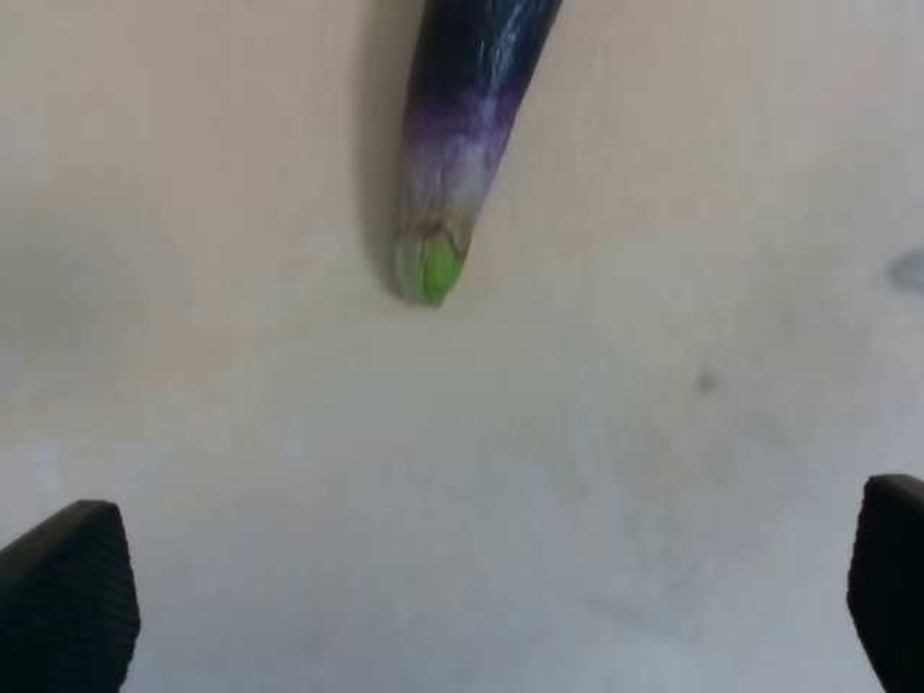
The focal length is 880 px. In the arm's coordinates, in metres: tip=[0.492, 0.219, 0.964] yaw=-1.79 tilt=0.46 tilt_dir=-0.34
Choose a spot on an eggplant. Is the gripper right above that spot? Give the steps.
Eggplant: at (480, 46)
Spot straight below the gripper: (442, 448)
Gap right in the image ≈ 0.014 m
Gap up in the image ≈ 0.132 m
Image right, in the arm's axes = (cos(yaw), sin(yaw)) = (cos(-1.79), sin(-1.79)) = (-0.217, -0.976)
Image up, in the arm's axes = (-sin(yaw), cos(yaw)) = (0.976, -0.217)
Move = gap right * image right + gap up * image up = 0.014 * (-0.217, -0.976) + 0.132 * (0.976, -0.217) = (0.126, -0.042) m
Target = tip + move = (0.492, 0.219) + (0.126, -0.042) = (0.618, 0.177) m
Length of the move = sqrt(0.126^2 + (-0.042)^2) = 0.133 m
Lined up (within 0.02 m)? 0.133 >= 0.02, so no
